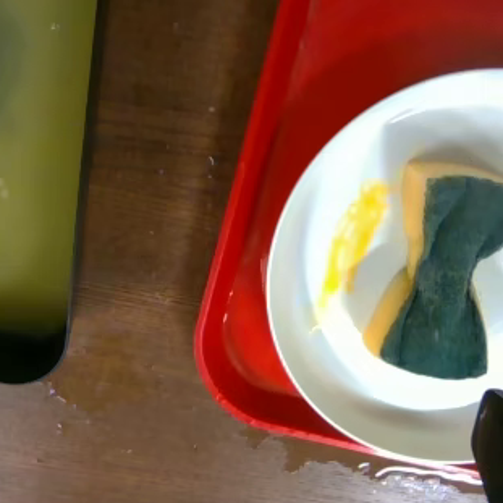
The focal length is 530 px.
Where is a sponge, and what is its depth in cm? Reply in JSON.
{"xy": [468, 212], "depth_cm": 21.7}
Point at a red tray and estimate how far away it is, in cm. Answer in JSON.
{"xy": [400, 15], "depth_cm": 23.1}
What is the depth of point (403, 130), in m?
0.24
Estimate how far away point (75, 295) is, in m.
0.27
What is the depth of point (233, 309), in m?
0.27
